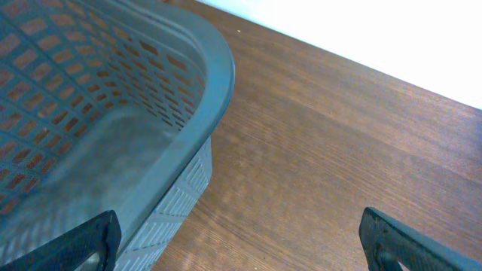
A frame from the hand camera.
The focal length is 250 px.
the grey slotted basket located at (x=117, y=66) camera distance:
0.343 m.
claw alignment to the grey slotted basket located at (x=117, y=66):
0.176 m left and 0.009 m up.
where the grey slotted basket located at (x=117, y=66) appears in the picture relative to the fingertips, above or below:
Above.
